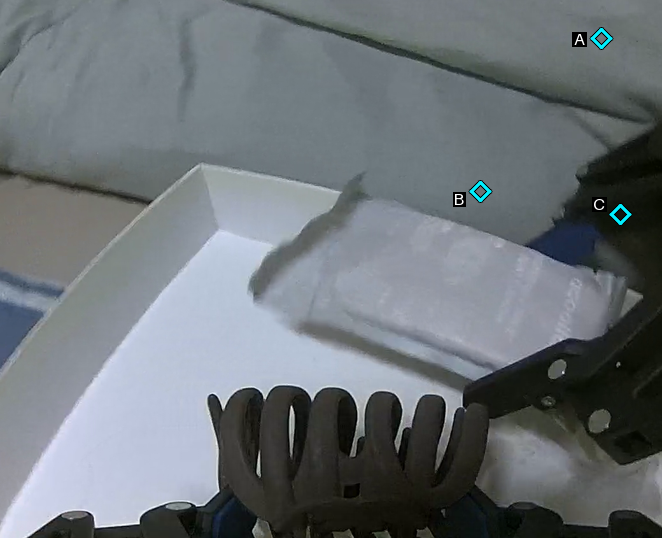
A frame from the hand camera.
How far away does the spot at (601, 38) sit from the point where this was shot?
The distance from the camera to the spot at (601, 38) comes out to 0.192 metres.

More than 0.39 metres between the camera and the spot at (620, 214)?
nope

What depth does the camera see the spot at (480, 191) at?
As far as I can tell, the spot at (480, 191) is 0.237 metres from the camera.

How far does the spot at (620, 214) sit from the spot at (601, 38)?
The distance from the spot at (601, 38) to the spot at (620, 214) is 0.105 metres.

